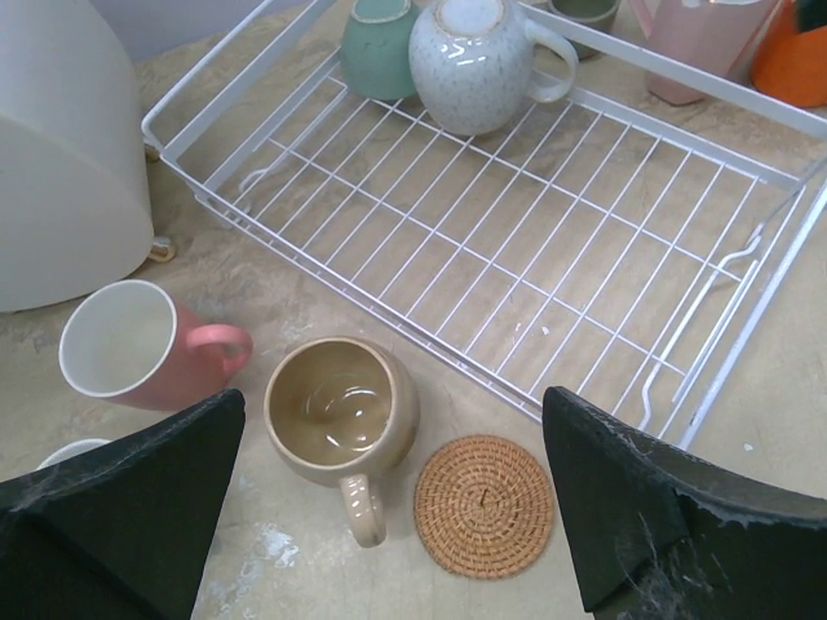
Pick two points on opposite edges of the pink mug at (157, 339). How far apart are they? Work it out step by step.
Physical span ~ 7.4 cm
Edge pixels: (124, 404), (176, 304)
Span in the image = sqrt((176 - 124)**2 + (404 - 304)**2) = 113 px
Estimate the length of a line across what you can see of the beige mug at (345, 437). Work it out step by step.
Physical span ~ 9.0 cm
Edge pixels: (303, 476), (412, 378)
Span in the image = sqrt((412 - 303)**2 + (476 - 378)**2) = 147 px
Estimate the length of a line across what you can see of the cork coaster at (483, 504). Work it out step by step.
Physical span ~ 9.6 cm
Edge pixels: (483, 435), (483, 578)
Span in the image = 578 - 435 = 143 px
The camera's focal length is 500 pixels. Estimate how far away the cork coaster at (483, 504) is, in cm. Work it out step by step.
Distance from the camera = focal length * physical span / span in the image = 500 * 9.6 / 143 = 33.6 cm
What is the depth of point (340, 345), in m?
0.33
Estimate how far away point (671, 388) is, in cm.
37.7
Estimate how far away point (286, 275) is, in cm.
44.9
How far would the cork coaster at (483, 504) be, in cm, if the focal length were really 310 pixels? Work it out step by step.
Distance from the camera = focal length * physical span / span in the image = 310 * 9.6 / 143 = 20.8 cm
